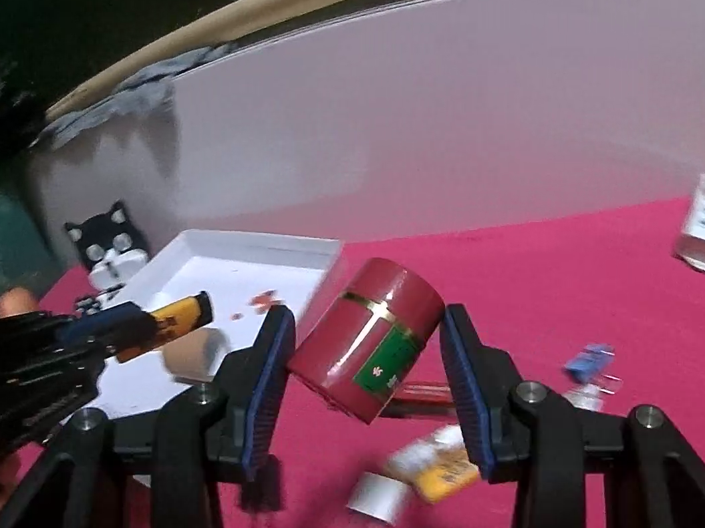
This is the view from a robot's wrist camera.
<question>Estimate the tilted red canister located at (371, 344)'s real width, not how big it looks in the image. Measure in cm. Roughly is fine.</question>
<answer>Probably around 3 centimeters.</answer>
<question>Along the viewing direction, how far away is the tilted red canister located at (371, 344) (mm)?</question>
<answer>It's roughly 95 millimeters from the lens.</answer>
